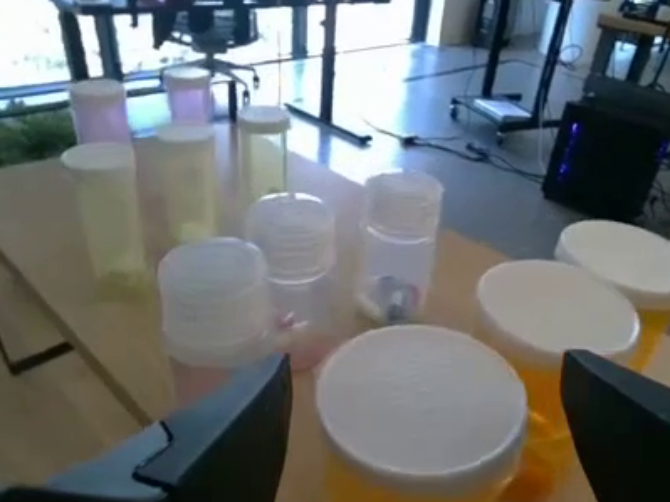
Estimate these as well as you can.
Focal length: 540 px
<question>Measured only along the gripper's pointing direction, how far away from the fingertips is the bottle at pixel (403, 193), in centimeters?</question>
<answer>11.7</answer>
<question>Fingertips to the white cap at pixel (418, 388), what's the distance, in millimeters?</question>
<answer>5</answer>
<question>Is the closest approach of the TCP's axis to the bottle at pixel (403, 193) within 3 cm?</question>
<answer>yes</answer>
